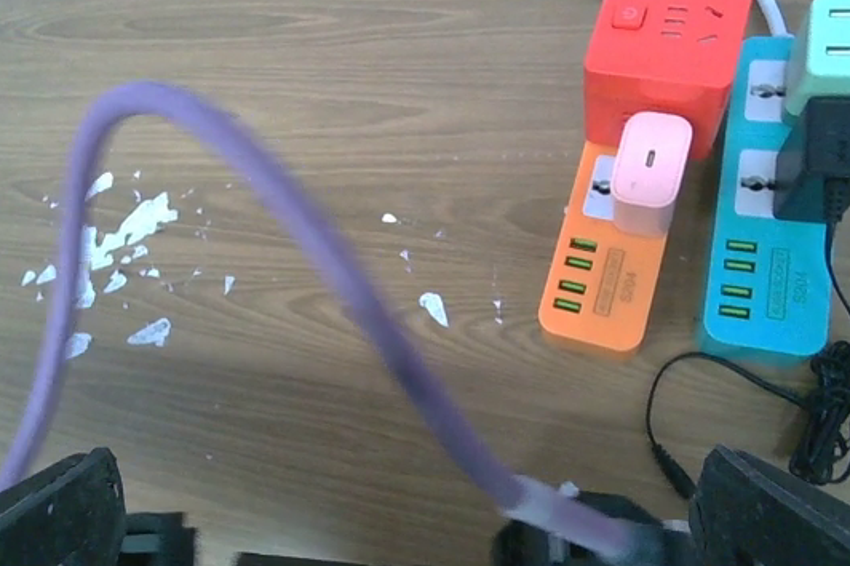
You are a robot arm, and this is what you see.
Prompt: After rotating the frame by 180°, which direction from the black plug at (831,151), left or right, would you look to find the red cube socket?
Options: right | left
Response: right

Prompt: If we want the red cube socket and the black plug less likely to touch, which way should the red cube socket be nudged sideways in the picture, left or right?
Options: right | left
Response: left

